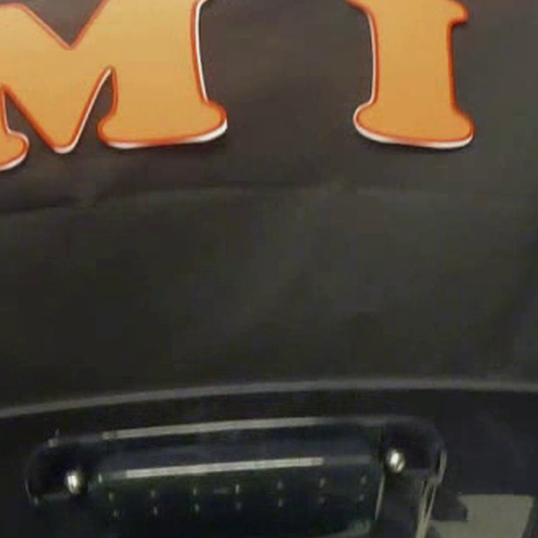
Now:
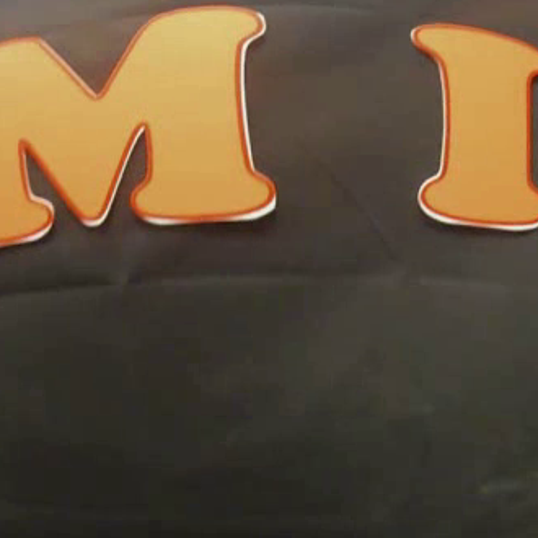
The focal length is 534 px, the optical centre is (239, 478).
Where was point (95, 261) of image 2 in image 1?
[63, 185]
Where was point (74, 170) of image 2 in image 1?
[47, 106]
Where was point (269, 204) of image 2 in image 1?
[221, 127]
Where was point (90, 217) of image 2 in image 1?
[61, 145]
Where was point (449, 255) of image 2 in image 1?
[385, 169]
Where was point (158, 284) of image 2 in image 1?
[120, 201]
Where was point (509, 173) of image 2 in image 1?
[435, 100]
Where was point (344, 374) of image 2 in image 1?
[293, 276]
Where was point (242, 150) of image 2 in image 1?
[196, 85]
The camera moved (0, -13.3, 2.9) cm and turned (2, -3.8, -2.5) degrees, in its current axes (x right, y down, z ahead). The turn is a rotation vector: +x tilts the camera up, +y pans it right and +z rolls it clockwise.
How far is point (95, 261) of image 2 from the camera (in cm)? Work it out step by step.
Match in image 1: (63, 185)
Lens distortion: too large to triangulate
Estimated depth ≈ 56.8 cm
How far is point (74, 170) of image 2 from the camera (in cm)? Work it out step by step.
Match in image 1: (47, 106)
Lens distortion: too large to triangulate
Estimated depth ≈ 49.3 cm
